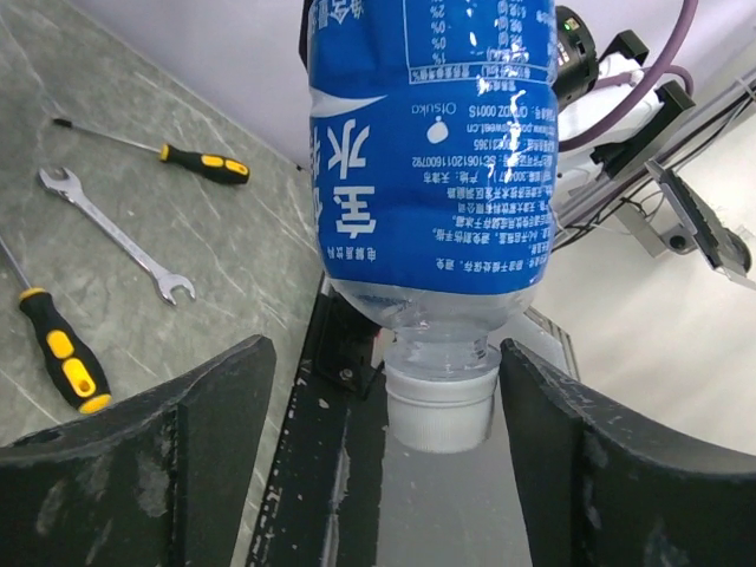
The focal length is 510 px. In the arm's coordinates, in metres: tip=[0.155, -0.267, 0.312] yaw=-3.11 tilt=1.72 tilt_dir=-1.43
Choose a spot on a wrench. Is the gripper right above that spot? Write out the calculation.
Wrench: pixel (60, 182)
Going straight down, the gripper lands: below the picture
Error right in the picture ≈ -0.166 m
Error up in the picture ≈ 0.303 m
Picture right, in the arm's axes = (cos(yaw), sin(yaw)) = (cos(-3.11), sin(-3.11)) = (-1.000, -0.032)
Picture up, in the arm's axes = (-sin(yaw), cos(yaw)) = (0.032, -1.000)
Move = error right × picture right + error up × picture up = -0.166 × (-1.000, -0.032) + 0.303 × (0.032, -1.000) = (0.176, -0.298) m
Target = tip + move = (0.155, -0.267) + (0.176, -0.298) = (0.331, -0.565) m
Length of the move = √(0.176² + (-0.298)²) = 0.346 m
Lined up (within 0.02 m)? 0.346 ≥ 0.02, so no
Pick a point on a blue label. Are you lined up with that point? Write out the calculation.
Blue label: pixel (432, 70)
Going straight down, the gripper lands: below the picture
Error right in the picture ≈ -0.040 m
Error up in the picture ≈ -0.002 m
Picture right, in the arm's axes = (cos(yaw), sin(yaw)) = (cos(-3.11), sin(-3.11)) = (-1.000, -0.032)
Picture up, in the arm's axes = (-sin(yaw), cos(yaw)) = (0.032, -1.000)
Move = error right × picture right + error up × picture up = -0.040 × (-1.000, -0.032) + (-0.002) × (0.032, -1.000) = (0.040, 0.003) m
Target = tip + move = (0.155, -0.267) + (0.040, 0.003) = (0.195, -0.264) m
Length of the move = √(0.040² + 0.003²) = 0.040 m
Lined up (within 0.02 m)? 0.040 ≥ 0.02, so no
